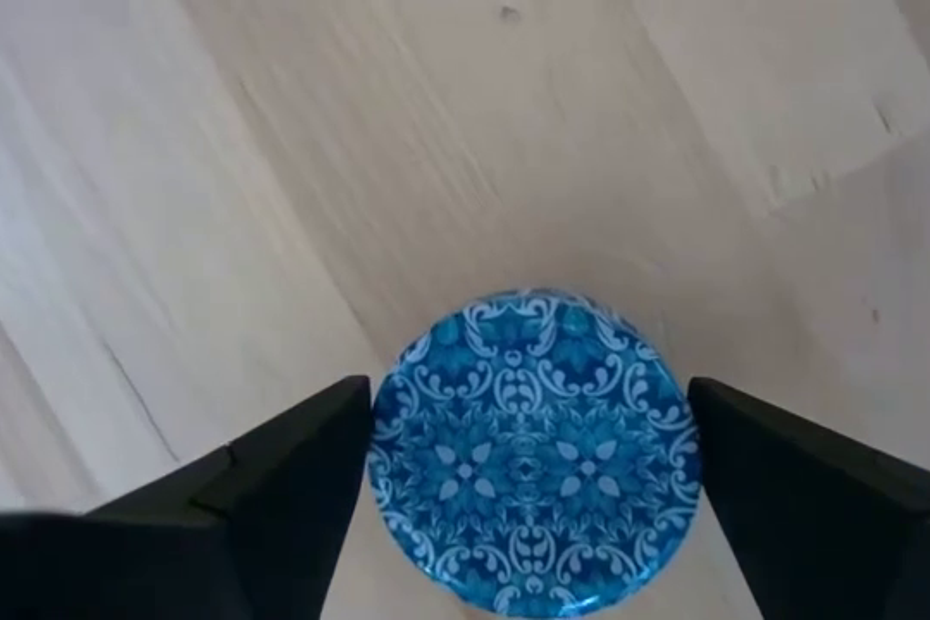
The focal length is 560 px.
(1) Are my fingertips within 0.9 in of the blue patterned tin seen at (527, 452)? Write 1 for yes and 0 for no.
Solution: 1
